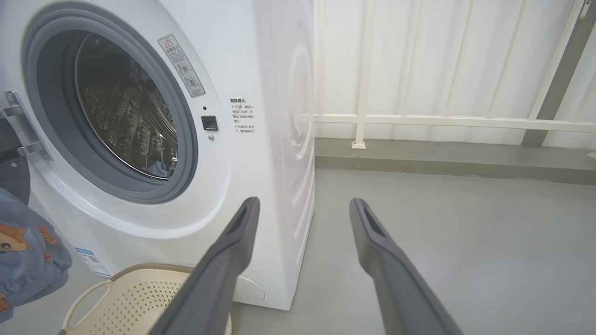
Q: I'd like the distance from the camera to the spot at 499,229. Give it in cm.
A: ~77.5 centimeters.
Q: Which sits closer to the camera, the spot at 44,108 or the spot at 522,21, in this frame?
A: The spot at 44,108.
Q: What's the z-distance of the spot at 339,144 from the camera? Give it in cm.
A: ~133.7 centimeters.
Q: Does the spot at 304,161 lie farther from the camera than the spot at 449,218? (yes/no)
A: No.
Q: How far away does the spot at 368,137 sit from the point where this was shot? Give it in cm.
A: ~137.6 centimeters.
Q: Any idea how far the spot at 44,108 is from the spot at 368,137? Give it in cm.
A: ~133.1 centimeters.
